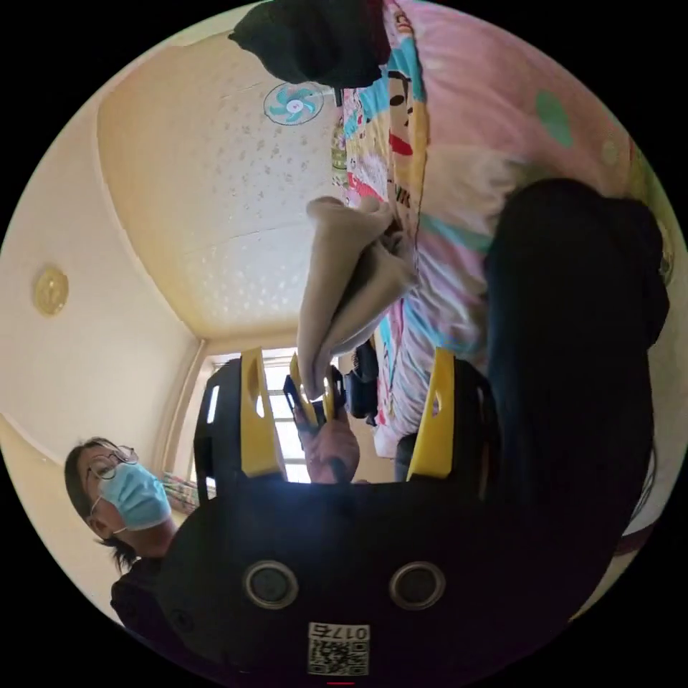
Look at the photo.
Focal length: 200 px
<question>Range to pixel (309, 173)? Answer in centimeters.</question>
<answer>~118.9 cm</answer>
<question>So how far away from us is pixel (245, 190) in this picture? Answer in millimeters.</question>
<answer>~1231 mm</answer>
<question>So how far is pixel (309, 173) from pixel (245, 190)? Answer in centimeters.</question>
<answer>~55.8 cm</answer>
